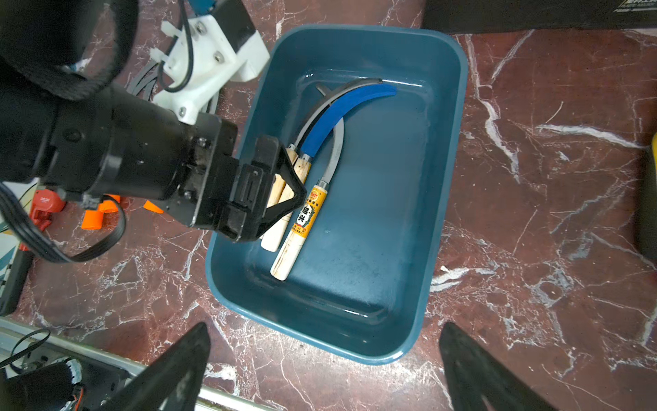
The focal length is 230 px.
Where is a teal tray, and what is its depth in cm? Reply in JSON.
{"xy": [376, 220], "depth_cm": 31.3}
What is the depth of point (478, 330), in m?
0.271
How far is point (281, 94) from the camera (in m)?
0.346
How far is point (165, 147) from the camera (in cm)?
13.7
